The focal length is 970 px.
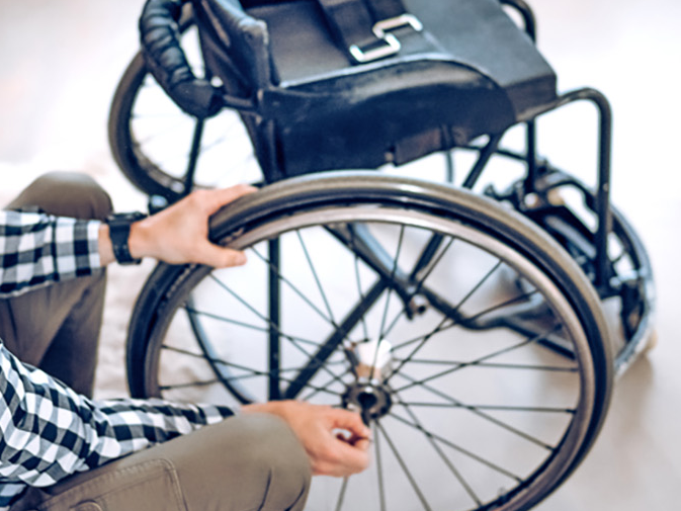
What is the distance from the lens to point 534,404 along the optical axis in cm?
193

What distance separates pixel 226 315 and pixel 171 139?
622mm

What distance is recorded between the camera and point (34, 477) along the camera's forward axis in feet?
3.78

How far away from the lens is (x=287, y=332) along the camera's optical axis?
2047 millimetres

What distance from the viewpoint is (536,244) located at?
4.22ft

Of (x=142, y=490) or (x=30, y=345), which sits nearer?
(x=142, y=490)

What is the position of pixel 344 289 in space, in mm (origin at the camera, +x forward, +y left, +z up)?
(2122, -9, -76)

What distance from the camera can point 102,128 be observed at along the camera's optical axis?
2488 mm

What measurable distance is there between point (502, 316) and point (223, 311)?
1.94 feet

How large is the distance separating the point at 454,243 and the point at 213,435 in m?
1.07

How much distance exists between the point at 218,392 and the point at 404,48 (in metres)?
0.80

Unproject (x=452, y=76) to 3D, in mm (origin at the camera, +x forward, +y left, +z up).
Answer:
(1391, -160, 255)

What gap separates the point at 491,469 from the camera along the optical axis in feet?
5.96

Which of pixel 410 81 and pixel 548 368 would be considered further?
pixel 548 368

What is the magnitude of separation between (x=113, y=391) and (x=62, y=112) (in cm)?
91

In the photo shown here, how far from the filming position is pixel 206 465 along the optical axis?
121 centimetres

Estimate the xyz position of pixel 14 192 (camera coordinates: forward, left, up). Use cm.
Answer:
(229, 77, 15)

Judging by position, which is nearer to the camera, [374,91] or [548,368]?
[374,91]

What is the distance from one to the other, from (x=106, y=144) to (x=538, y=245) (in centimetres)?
147

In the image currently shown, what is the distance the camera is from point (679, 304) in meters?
2.07

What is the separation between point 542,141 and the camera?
246cm

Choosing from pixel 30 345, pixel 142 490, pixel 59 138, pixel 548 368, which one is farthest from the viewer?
pixel 59 138

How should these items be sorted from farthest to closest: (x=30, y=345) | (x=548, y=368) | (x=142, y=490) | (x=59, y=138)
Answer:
(x=59, y=138)
(x=548, y=368)
(x=30, y=345)
(x=142, y=490)
